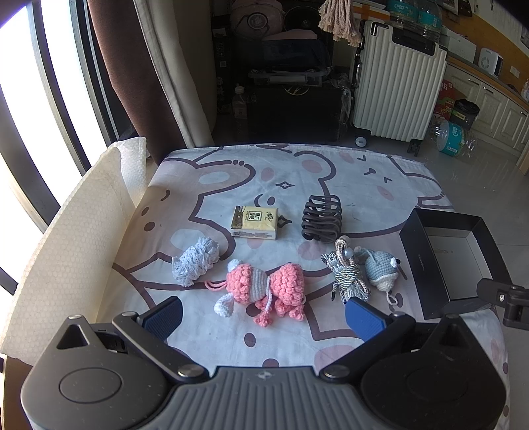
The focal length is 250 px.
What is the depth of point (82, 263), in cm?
29.9
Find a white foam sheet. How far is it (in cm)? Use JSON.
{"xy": [72, 250], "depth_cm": 27.9}
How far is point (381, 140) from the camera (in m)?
0.931
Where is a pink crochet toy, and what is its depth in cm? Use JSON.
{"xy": [264, 288], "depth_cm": 31.9}
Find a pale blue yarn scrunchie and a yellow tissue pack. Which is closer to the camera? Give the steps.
Pale blue yarn scrunchie: pixel (196, 260), depth ~ 34.3 cm
Yellow tissue pack: pixel (255, 222), depth ~ 39.7 cm
Comparison: 34.3 < 39.7
Closer: pale blue yarn scrunchie
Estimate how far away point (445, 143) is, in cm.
89.0
